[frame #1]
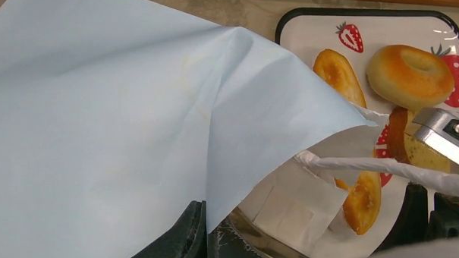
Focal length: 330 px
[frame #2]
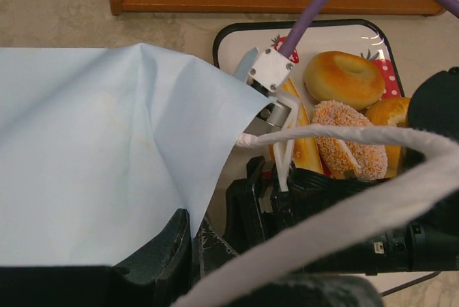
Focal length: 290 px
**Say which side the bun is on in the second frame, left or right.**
Right.

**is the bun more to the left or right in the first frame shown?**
Right.

